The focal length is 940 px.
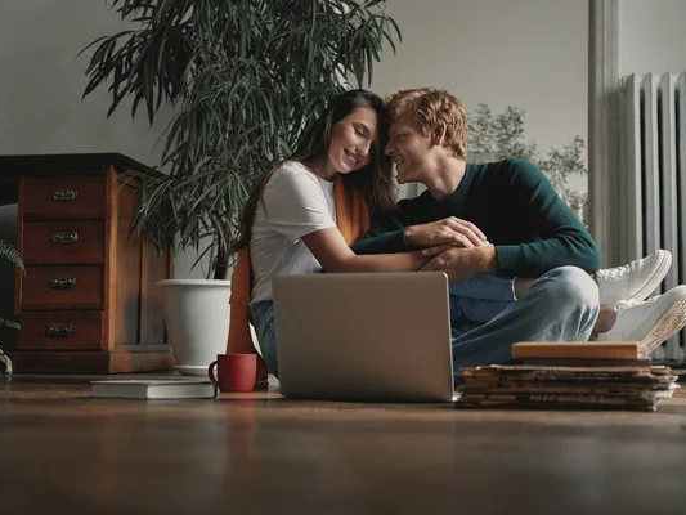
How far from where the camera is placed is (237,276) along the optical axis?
247 centimetres

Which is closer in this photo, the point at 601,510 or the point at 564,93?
the point at 601,510

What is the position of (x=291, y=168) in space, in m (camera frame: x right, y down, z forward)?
(-0.13, -0.22, 2.30)

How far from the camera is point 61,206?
12.6 ft

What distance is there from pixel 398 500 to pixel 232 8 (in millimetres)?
3212

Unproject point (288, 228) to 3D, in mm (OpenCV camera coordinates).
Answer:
(-131, -70, 2282)

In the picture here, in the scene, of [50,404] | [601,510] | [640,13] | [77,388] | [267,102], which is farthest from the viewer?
[640,13]

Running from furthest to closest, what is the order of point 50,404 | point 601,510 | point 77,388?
point 77,388 > point 50,404 > point 601,510

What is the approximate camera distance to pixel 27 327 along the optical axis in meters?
3.78

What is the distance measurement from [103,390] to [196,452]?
1.09m

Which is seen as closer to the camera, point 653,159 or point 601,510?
point 601,510

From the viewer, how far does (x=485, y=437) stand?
4.06ft

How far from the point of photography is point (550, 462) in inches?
38.0

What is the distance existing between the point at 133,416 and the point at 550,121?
3.50m

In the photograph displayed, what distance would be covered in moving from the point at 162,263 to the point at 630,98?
2224mm

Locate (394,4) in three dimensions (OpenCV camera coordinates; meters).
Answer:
(0.26, -1.28, 4.77)

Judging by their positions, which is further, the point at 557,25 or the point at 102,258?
the point at 557,25

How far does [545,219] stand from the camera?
2246mm

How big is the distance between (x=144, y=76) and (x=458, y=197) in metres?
1.88

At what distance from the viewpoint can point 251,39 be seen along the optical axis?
385 cm

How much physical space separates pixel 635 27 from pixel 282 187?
2641mm

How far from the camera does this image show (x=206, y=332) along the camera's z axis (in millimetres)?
3656

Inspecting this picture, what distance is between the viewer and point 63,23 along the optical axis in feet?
15.4
